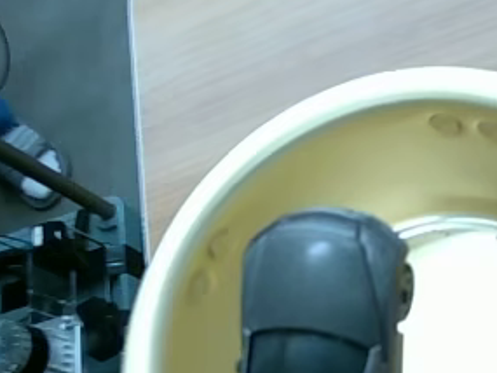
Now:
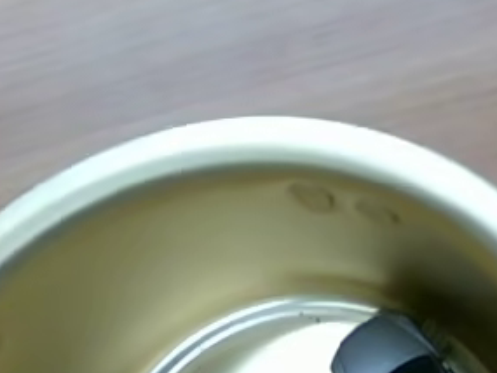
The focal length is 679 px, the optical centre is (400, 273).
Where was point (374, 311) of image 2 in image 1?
[496, 223]
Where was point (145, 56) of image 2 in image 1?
[306, 51]
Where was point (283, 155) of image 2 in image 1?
[424, 93]
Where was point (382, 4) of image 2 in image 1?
out of view
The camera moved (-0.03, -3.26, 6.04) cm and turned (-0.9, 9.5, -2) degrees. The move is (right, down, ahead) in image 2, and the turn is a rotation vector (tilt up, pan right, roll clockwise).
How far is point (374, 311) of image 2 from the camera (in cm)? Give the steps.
Same point in image 1: (496, 223)
Lens distortion: small
Without the rotation = (496, 223) rotated by (0.9, -9.5, 2) degrees = (385, 214)
Disparity in y = 214 − 311 = -97 px
Pixels from centre = 214 − 273 = -59 px
Depth = (focal length × move down − pixels from centre × move ahead) ÷ disparity = (679 × (-3.26) − (-59) × 6.04) ÷ (-97) = (-2213.54 − (-356.36)) ÷ (-97) = -1857.18 ÷ (-97) = 19.1 cm
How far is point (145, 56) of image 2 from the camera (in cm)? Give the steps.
Same point in image 1: (306, 51)
Lens distortion: small
Without the rotation = (306, 51) rotated by (0.9, -9.5, 2) degrees = (195, 25)
Disparity in x = 195 − 145 = 50 px
Pixels from centre = 195 − 400 = -205 px
Depth = (focal length × move right − pixels from centre × move ahead) ÷ disparity = (679 × (-0.03) − (-205) × 6.04) ÷ 50 = (-20.37 − (-1238.2)) ÷ 50 = 1217.83 ÷ 50 = 24.4 cm
